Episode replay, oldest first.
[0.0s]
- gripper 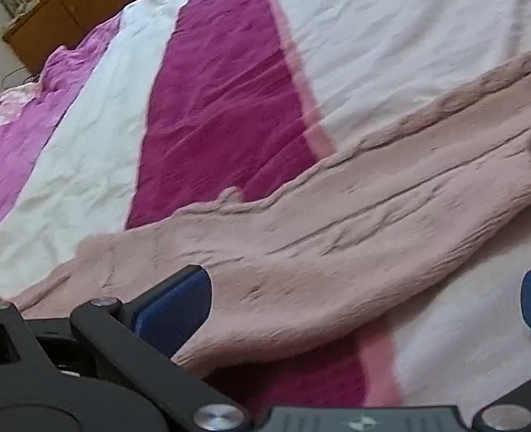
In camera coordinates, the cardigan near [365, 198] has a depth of 0.234 m.
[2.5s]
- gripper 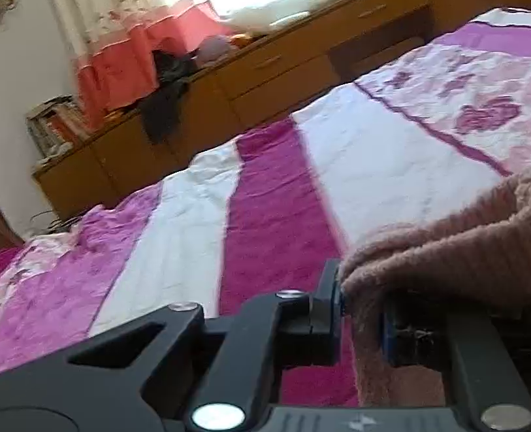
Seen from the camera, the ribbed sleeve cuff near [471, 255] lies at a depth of 0.086 m.
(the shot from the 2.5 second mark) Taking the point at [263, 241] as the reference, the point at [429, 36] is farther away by 1.517 m.
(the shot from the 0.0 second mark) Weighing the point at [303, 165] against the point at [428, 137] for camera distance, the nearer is the point at [428, 137].
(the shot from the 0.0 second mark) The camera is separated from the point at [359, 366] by 0.161 m.
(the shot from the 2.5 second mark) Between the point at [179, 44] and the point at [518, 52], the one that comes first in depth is the point at [518, 52].
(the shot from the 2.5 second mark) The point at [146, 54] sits 2.430 m from the camera.
